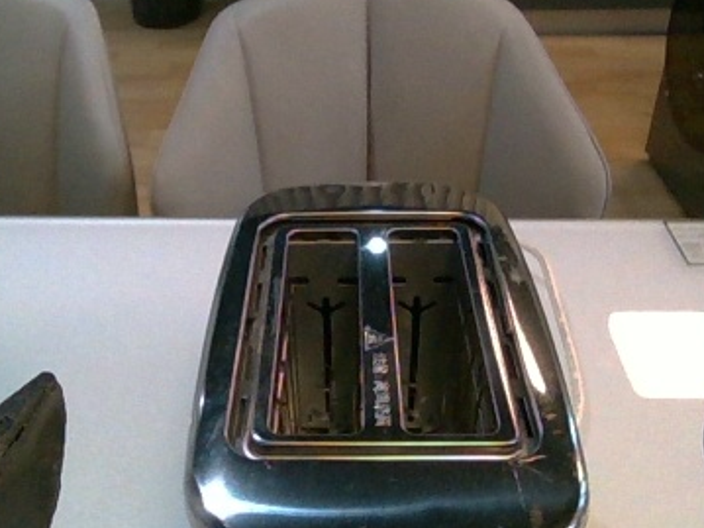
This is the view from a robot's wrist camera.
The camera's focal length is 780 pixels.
- What's the depth of the point at (214,336) in this frame, in centimetres? Reply in plain English.
- Maybe 34.3 cm.
- Guess how far the point at (530,171) is from the lens. (in centimetres) Reply in plain English.
- 87.3 cm, roughly.
- Give me the depth of the point at (287,250). (in centimetres) Reply in plain English.
- 40.1 cm from the camera.
- From the camera, how far is the point at (238,401), in centimetres? Reply in plain English.
- It's about 30.9 cm away.
